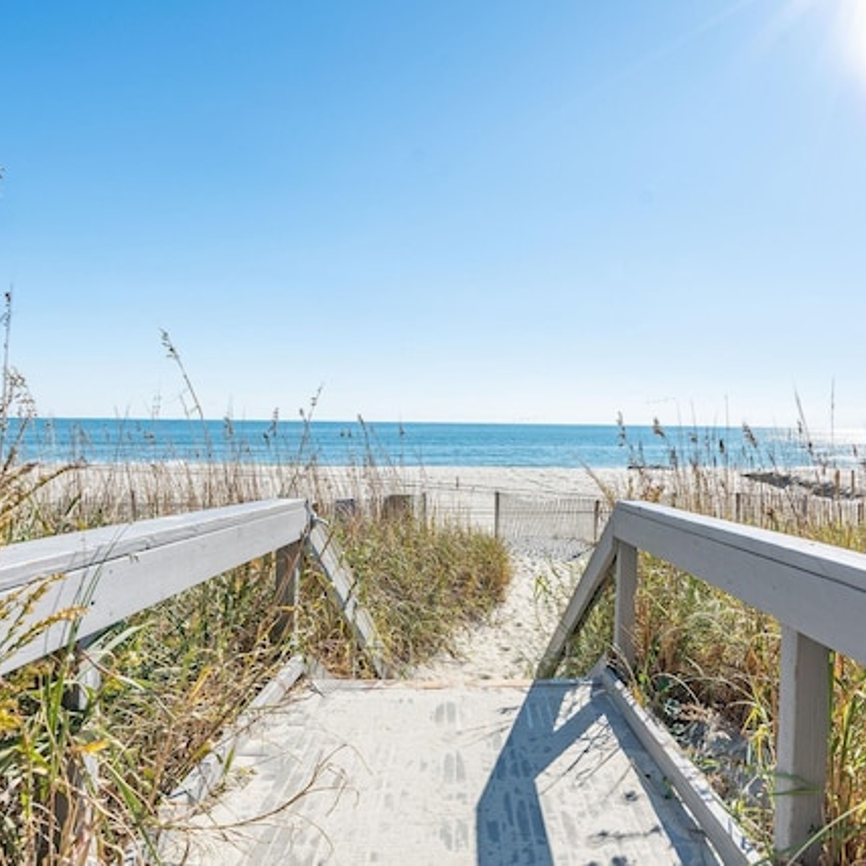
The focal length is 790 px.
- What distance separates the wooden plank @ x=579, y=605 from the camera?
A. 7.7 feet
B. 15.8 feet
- B. 15.8 feet
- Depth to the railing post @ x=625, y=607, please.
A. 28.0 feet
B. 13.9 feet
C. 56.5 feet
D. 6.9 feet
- B. 13.9 feet
